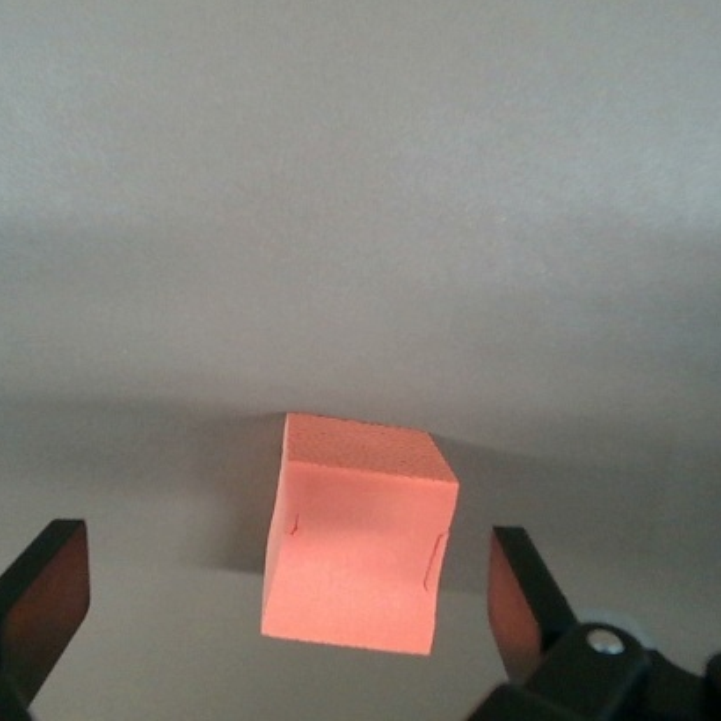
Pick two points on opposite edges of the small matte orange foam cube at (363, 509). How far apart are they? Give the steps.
Physical size: about 8.0 cm
Edge pixels: (343, 646), (376, 425)
Size in pixels = sqrt((376 - 343)^2 + (646 - 425)^2) = 223 px
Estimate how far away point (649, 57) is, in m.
0.27
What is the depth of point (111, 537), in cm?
28.1
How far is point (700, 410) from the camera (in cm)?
28.4
